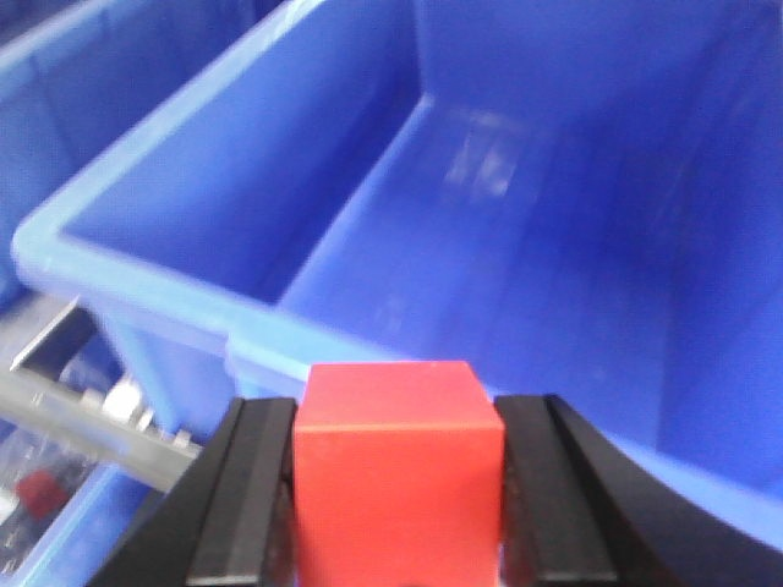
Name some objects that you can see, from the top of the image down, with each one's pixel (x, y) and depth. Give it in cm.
- blue plastic bin: [76, 81]; 42.1 cm
- blue plastic bin: [579, 201]; 56.9 cm
- blue plastic bin: [87, 530]; 76.6 cm

